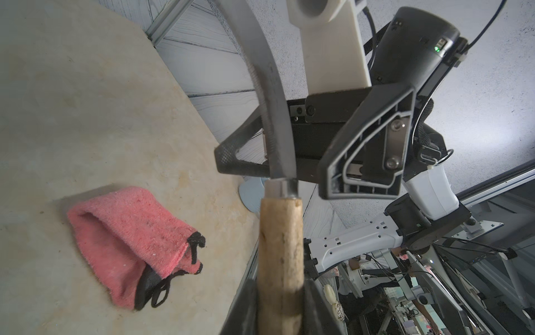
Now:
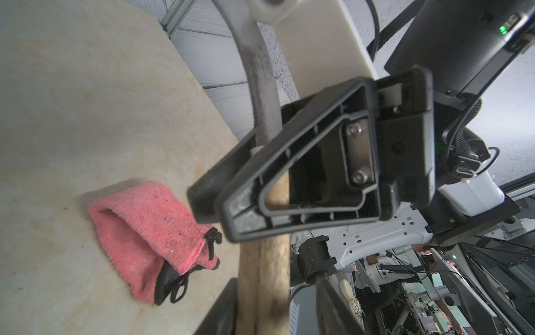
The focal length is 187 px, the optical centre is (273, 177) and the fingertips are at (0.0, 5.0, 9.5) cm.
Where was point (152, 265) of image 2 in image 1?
[133, 270]
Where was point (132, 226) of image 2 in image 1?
[113, 229]
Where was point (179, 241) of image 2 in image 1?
[161, 244]
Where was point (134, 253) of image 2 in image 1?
[114, 257]
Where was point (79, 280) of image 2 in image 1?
[54, 286]
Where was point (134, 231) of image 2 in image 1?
[115, 235]
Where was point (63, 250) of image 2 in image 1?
[38, 255]
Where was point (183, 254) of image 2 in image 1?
[165, 258]
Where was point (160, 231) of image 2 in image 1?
[143, 234]
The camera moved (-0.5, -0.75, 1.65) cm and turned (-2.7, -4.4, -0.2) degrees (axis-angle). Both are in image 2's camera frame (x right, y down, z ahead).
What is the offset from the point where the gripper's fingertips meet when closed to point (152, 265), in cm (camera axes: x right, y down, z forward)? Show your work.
Match in image 1: (133, 270)
Lens distortion: small
With the camera's turn undone = (133, 270) rotated by (2.7, 4.4, 0.2) degrees = (157, 254)
Parallax in y = 254 - 265 = -11 px
Pixels from centre = 254 - 177 = 77 px
Depth = (focal length * move down - pixels from centre * move ahead) / parallax = (187 * (-0.75) - 77 * 1.65) / (-11) = (-140.25 - 127.05) / (-11) = -267.3 / (-11) = 24.3 cm
Right of the camera: about -15.8 cm
Down from the camera: about 10.8 cm
From the fingertips = (right, down, depth) - fingertips = (-15.8, 10.8, 24.3) - (0.0, 5.0, 9.5) = (-15.8, 5.8, 14.8) cm
Would the fingertips close on that exact spot? no
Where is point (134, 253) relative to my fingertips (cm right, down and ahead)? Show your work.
Match in image 1: (114, 257)
Lens distortion: small
With the camera's turn undone = (114, 257) rotated by (2.7, 4.4, 0.2) degrees = (140, 242)
Parallax in y = 242 - 253 = -11 px
Pixels from centre = 242 - 177 = 65 px
Depth = (focal length * move down - pixels from centre * move ahead) / parallax = (187 * (-0.75) - 65 * 1.65) / (-11) = (-140.25 - 107.25) / (-11) = -247.5 / (-11) = 22.5 cm
Right of the camera: about -16.8 cm
Down from the camera: about 8.6 cm
From the fingertips = (right, down, depth) - fingertips = (-16.8, 8.6, 22.5) - (0.0, 5.0, 9.5) = (-16.8, 3.6, 13.0) cm
Would the fingertips close on that exact spot? no
